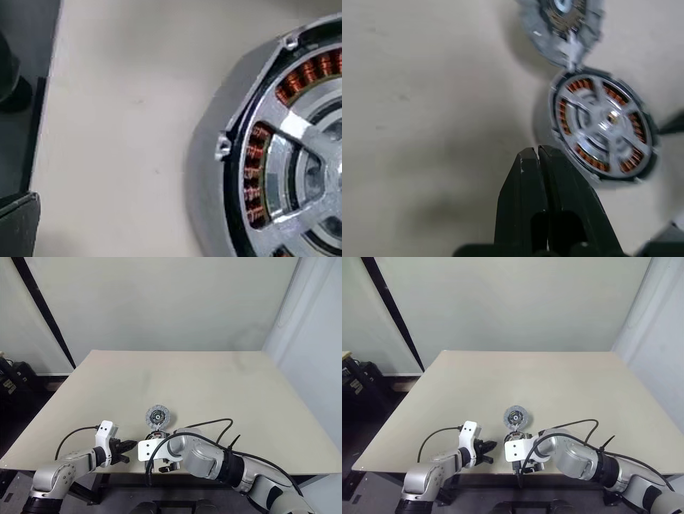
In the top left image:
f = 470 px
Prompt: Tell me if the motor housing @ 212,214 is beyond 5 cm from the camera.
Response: Yes.

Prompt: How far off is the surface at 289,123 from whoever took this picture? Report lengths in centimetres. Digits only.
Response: 13.2

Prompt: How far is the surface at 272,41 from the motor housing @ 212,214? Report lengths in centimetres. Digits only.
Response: 5.2

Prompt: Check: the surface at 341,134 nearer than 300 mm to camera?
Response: Yes.

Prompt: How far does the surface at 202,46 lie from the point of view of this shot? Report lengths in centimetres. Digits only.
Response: 14.4

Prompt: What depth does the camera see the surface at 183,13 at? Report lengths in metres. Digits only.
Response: 0.143

